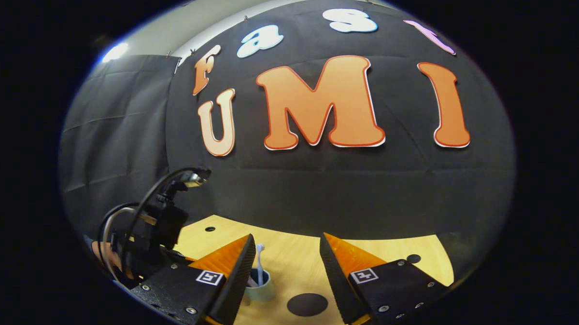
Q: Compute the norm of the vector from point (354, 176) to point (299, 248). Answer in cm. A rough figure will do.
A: about 32 cm
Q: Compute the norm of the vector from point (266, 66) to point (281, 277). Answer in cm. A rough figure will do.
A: about 74 cm
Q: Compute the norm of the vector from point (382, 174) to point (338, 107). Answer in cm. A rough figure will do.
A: about 23 cm
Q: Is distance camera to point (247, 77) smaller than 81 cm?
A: yes
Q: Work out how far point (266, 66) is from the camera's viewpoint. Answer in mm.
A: about 437 mm
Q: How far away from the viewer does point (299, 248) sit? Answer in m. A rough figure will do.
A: about 0.45 m
